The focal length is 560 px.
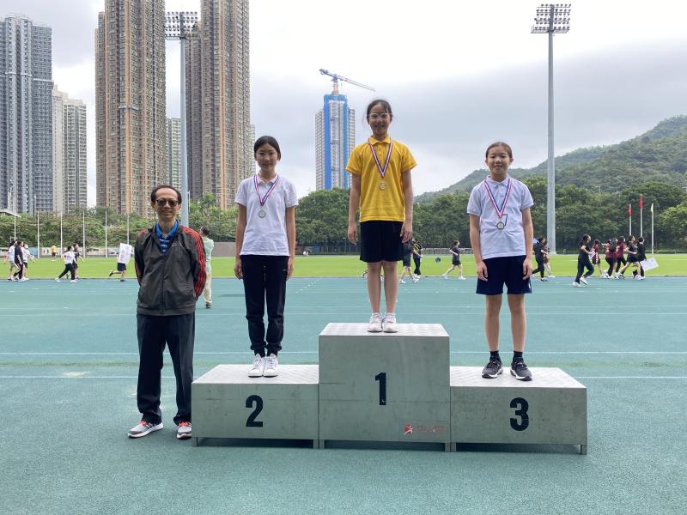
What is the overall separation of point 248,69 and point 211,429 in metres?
80.3

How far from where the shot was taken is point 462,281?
22188 millimetres

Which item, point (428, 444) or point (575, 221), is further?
point (575, 221)

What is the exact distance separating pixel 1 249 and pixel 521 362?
78.3 m

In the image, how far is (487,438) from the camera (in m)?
3.80

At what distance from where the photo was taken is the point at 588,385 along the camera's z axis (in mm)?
5512

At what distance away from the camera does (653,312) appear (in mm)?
11664

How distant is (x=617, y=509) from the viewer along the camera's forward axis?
2.88 meters

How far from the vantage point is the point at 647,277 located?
23.6 meters

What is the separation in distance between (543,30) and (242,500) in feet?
155

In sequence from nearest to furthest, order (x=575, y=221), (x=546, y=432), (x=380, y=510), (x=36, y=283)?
(x=380, y=510)
(x=546, y=432)
(x=36, y=283)
(x=575, y=221)

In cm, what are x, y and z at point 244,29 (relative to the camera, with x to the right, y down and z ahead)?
(-1330, -3057, 7469)

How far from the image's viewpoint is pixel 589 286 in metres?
19.3

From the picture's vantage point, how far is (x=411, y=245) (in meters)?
21.9

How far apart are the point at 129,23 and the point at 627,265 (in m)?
69.4

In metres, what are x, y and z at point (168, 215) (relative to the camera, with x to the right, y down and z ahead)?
(-1.32, -0.31, 4.20)

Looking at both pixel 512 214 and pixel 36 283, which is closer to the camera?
pixel 512 214

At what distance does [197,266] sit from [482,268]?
7.30 feet

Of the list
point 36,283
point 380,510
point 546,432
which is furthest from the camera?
point 36,283

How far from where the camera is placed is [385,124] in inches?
180

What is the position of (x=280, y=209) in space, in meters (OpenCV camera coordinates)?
(-0.51, -0.39, 4.49)

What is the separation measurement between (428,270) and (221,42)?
5207 cm

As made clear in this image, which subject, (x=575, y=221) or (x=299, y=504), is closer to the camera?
(x=299, y=504)
